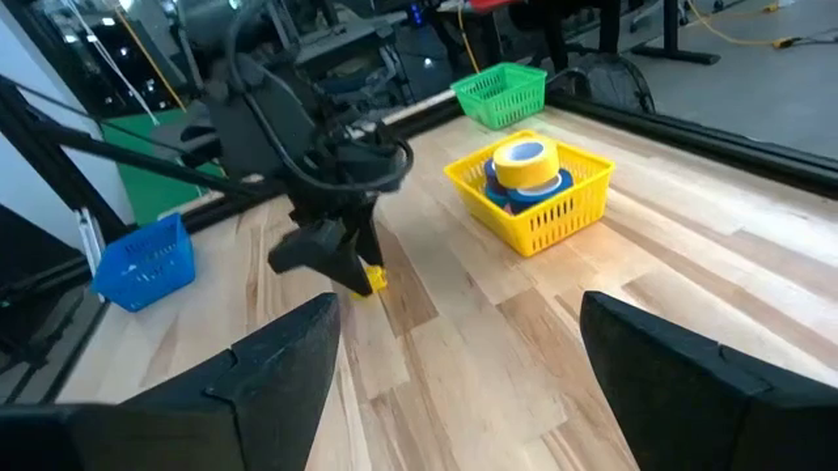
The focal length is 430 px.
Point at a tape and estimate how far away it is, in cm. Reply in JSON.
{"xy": [525, 158], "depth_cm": 41.1}
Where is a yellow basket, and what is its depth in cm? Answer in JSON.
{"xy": [530, 229], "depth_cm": 37.2}
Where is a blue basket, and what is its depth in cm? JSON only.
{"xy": [147, 267], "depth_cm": 54.6}
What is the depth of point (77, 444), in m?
0.036
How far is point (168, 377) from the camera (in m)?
0.423
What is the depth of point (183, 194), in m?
2.146
